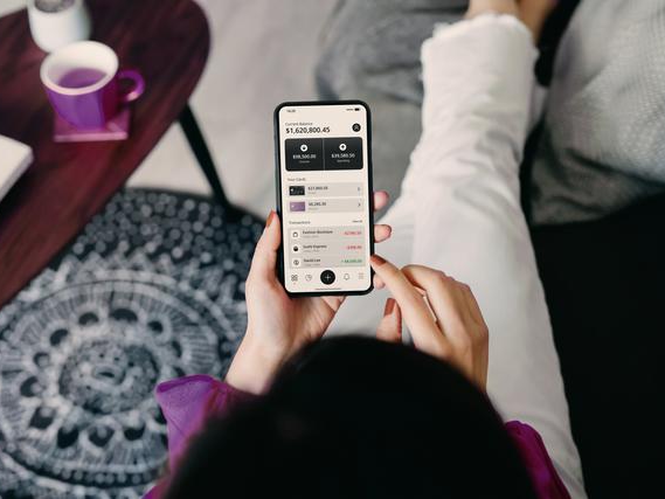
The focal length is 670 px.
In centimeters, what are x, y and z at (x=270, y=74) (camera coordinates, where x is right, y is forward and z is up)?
(-16, 172, 45)

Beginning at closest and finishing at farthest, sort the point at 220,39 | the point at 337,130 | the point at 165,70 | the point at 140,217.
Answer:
1. the point at 337,130
2. the point at 165,70
3. the point at 140,217
4. the point at 220,39

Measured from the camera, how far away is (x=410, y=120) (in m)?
1.09

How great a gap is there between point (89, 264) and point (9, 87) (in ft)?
1.50

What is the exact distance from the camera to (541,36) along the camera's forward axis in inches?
48.6

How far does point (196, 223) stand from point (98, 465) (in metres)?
0.52

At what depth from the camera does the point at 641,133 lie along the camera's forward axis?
0.86 meters

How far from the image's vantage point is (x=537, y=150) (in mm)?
1030

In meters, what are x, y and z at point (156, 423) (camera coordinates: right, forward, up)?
(-0.32, 1.22, -0.31)

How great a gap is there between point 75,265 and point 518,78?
93cm

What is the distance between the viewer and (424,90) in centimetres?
107

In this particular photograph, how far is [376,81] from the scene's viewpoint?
1115 mm

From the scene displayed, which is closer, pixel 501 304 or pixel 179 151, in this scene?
pixel 501 304

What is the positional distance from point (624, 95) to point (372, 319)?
447 millimetres

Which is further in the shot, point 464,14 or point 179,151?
point 179,151

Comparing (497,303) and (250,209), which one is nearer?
(497,303)

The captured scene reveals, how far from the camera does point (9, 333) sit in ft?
4.23

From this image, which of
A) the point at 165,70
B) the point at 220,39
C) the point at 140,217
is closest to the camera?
the point at 165,70

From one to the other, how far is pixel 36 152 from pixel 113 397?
1.63 feet

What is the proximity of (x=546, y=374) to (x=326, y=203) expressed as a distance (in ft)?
1.01

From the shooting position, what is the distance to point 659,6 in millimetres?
857

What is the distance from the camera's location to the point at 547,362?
756 millimetres

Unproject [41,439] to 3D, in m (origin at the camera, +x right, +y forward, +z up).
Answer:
(-0.51, 1.20, -0.34)
